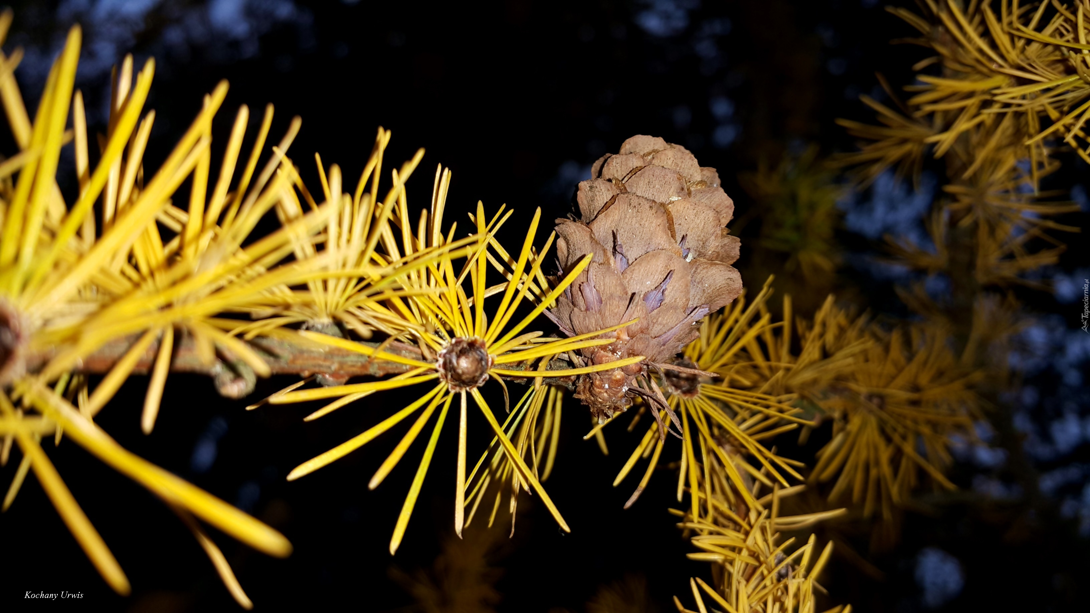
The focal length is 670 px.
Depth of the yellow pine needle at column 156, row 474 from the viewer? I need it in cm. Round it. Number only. 6
